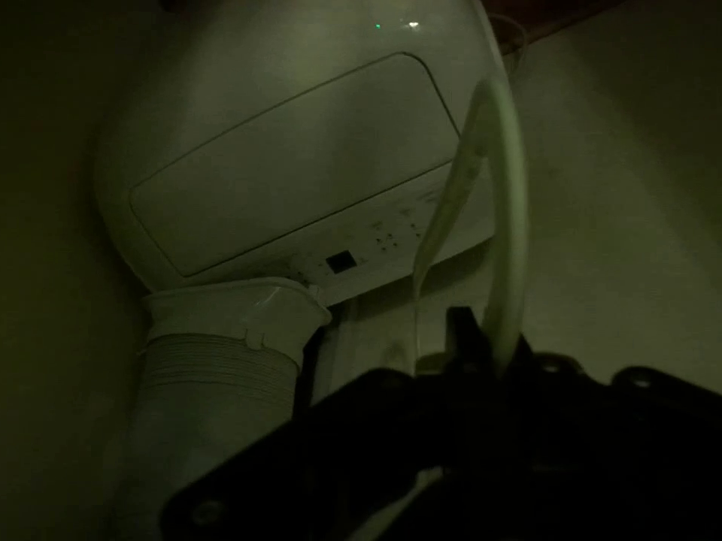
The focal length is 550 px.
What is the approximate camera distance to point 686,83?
2.335 feet

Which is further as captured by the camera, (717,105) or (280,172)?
(717,105)

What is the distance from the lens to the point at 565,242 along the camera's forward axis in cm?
62.7

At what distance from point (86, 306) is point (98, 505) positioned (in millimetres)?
188

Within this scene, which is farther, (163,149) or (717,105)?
(717,105)

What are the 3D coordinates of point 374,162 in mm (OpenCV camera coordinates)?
(12, -96, 492)

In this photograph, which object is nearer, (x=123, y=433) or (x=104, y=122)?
(x=123, y=433)

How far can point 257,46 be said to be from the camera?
1.588ft

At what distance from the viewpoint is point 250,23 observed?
1.651ft

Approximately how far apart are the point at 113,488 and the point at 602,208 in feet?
1.96

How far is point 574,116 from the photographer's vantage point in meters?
0.78

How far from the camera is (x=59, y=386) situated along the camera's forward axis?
0.51m

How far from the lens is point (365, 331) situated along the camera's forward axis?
68.3 cm

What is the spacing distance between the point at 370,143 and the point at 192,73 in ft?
0.59

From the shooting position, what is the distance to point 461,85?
0.45 metres

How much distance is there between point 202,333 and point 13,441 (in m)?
0.17

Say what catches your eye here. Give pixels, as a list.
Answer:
- white plastic triangle hanger (516,214)

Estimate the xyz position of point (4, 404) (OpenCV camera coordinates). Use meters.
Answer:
(-0.282, 0.106, 0.449)
